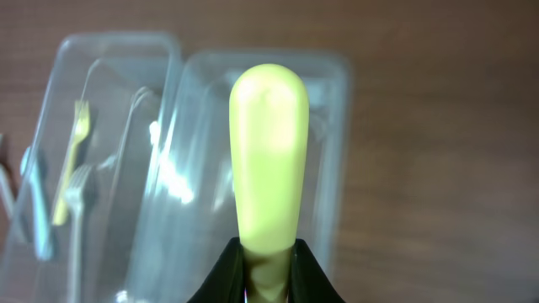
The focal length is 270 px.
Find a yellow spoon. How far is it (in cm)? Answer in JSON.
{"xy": [268, 95], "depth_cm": 7.4}
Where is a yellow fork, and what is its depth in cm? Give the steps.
Pixel: (81, 127)
Opposite edges: (60, 225), (85, 101)
Apparent span = sqrt((85 - 60)^2 + (225 - 101)^2) = 126 px
Physical span: about 16.2 cm
Distance from the camera = focal length * physical span / apparent span = 270 * 16.2 / 126 = 34.7 cm
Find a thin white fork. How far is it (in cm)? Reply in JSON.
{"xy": [81, 178], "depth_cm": 34.4}
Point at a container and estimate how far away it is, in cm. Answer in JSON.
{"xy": [162, 228], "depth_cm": 30.8}
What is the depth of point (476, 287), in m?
0.235
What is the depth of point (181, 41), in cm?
34.8
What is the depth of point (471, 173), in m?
0.251
